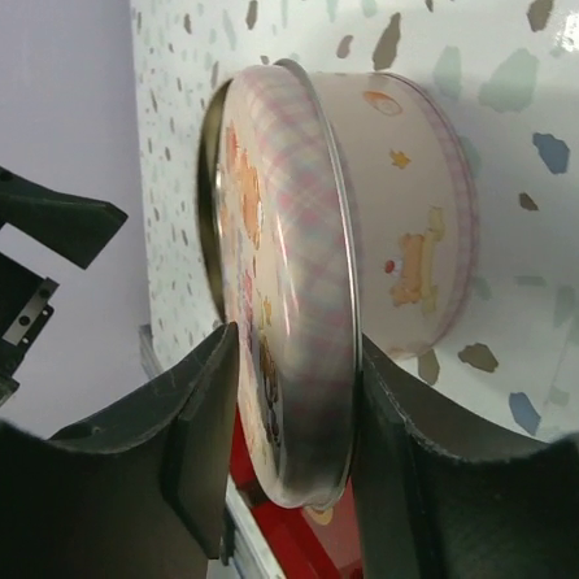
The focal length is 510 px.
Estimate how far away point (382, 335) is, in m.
0.192
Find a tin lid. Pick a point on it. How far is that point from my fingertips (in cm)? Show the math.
Where the fingertips would meet: pixel (287, 336), depth ≈ 14.9 cm
Tin lid: pixel (283, 201), depth ≈ 11.2 cm
Ahead = object depth - fingertip depth = 11.2 - 14.9 = -3.7 cm
Right of the fingertips ≈ 0.0 cm
Down from the fingertips ≈ -3.4 cm
Distance = √(ahead² + right² + down²) = √((-3.7)² + 0.0² + (-3.4)²) = 5.0 cm
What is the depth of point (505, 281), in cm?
18.1
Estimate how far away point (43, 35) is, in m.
0.597
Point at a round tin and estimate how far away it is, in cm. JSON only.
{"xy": [338, 196], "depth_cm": 11.7}
